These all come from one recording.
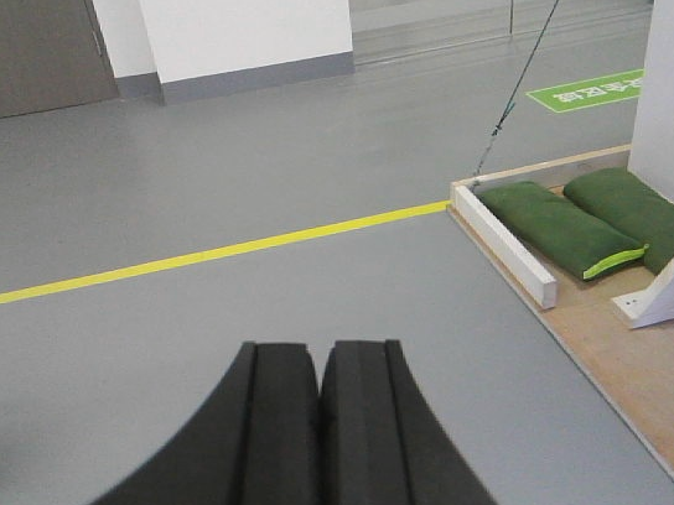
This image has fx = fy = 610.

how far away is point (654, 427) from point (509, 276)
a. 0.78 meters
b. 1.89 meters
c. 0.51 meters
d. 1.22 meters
c
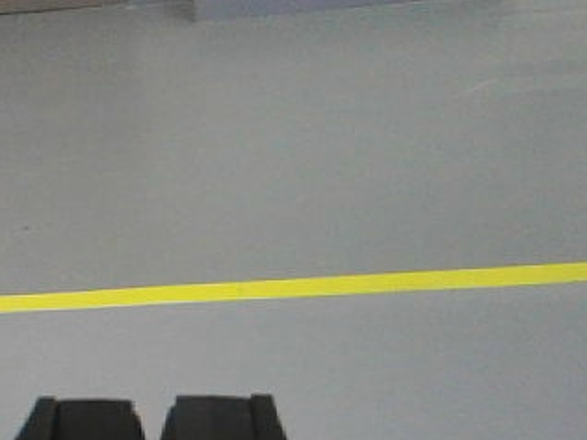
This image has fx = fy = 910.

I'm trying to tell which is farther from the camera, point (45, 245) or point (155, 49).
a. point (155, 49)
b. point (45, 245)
a
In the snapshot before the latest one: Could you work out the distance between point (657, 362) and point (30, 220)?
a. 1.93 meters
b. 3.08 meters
a
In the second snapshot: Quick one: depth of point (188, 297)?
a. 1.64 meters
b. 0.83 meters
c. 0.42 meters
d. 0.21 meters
a
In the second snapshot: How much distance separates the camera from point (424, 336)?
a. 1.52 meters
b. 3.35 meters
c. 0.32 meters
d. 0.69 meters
a
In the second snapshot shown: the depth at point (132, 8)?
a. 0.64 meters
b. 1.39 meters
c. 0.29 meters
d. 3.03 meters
d
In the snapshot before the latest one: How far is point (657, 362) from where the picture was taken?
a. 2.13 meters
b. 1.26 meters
b
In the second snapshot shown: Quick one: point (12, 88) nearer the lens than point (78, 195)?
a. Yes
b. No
b
